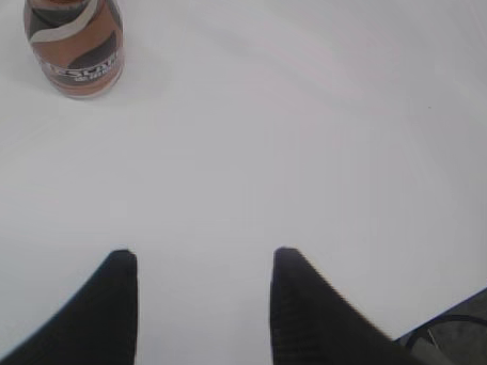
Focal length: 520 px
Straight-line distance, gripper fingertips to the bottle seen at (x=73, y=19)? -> 7.8 inches.
